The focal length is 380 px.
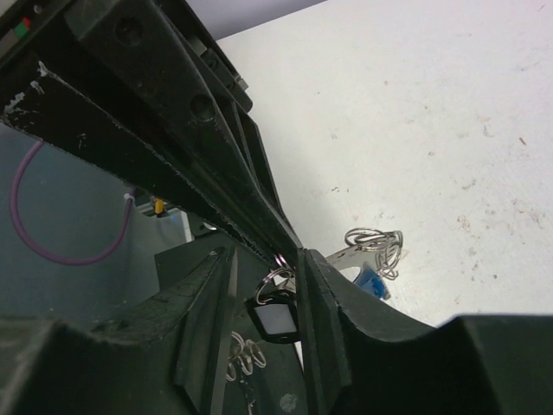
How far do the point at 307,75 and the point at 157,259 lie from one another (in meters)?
0.350

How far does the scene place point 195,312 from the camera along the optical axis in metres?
0.082

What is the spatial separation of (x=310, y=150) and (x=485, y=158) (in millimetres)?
217

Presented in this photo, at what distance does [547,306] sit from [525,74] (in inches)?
12.57

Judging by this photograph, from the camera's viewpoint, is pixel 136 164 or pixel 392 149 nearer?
pixel 136 164

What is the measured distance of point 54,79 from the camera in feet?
0.339

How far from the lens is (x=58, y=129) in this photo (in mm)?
114

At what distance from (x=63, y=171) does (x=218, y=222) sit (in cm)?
52.5

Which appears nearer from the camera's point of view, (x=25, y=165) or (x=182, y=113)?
(x=182, y=113)

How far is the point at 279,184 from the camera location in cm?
49.5

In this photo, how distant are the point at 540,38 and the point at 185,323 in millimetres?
663

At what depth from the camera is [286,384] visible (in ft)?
1.239

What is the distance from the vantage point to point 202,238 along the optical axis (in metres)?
0.471

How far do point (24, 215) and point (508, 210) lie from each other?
642mm

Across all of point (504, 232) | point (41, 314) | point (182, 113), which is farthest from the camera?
point (41, 314)

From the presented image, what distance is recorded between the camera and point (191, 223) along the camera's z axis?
0.484 meters

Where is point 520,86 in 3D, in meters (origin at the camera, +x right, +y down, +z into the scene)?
(0.328, -0.163, 0.503)

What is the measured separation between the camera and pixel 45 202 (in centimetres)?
54.6

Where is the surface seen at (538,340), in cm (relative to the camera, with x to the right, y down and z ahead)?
(2.4, 1.2, 3.4)

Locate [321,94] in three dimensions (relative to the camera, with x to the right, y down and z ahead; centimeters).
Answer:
(6.6, -16.8, 55.6)

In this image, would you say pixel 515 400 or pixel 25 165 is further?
pixel 25 165

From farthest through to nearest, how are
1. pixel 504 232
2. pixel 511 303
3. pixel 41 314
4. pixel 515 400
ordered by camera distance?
pixel 41 314, pixel 504 232, pixel 511 303, pixel 515 400

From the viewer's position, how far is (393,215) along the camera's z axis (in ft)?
1.465
